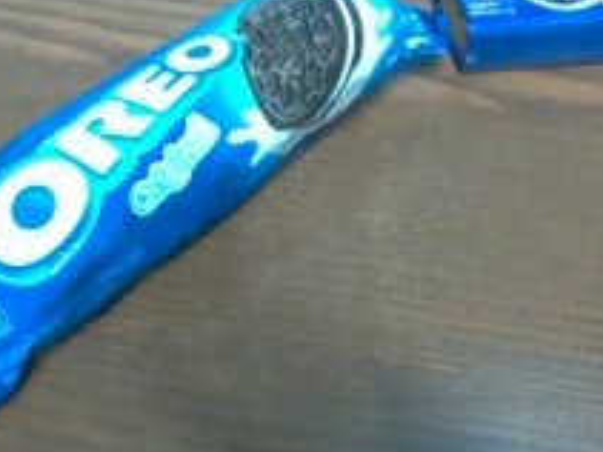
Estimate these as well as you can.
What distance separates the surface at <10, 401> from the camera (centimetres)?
22.8 centimetres
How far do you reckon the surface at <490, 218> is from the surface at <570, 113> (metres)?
0.057 metres
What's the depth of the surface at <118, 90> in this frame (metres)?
0.243 metres
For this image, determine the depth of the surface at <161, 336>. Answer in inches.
9.6 inches
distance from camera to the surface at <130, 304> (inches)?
9.8 inches
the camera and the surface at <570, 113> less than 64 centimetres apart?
yes
